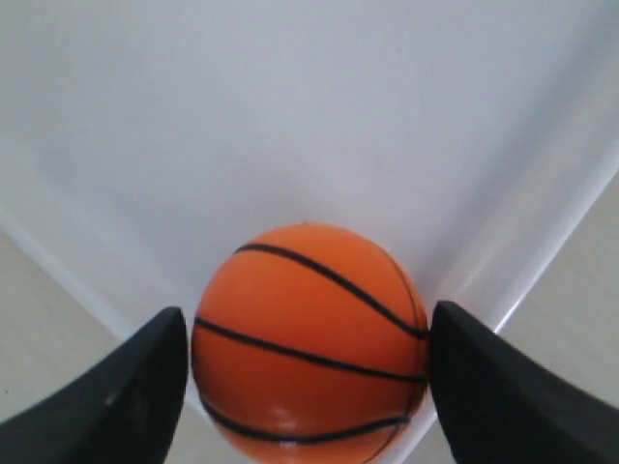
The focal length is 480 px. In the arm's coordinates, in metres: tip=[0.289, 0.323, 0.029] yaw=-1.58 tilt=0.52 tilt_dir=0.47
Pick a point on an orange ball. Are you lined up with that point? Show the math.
Orange ball: at (307, 289)
Going straight down, the gripper lands at: (314, 346)
Error right in the image ~ 0.003 m
Error up in the image ~ 0.015 m
Image right, in the arm's axes = (cos(yaw), sin(yaw)) = (cos(-1.58), sin(-1.58)) = (-0.009, -1.000)
Image up, in the arm's axes = (-sin(yaw), cos(yaw)) = (1.000, -0.009)
Move = error right * image right + error up * image up = 0.003 * (-0.009, -1.000) + 0.015 * (1.000, -0.009) = (0.015, -0.003) m
Target = tip + move = (0.289, 0.323) + (0.015, -0.003) = (0.304, 0.320) m
Distance to move = sqrt(0.015**2 + (-0.003)**2) = 0.015 m
Lined up (within 0.02 m)? 0.015 < 0.02, so yes
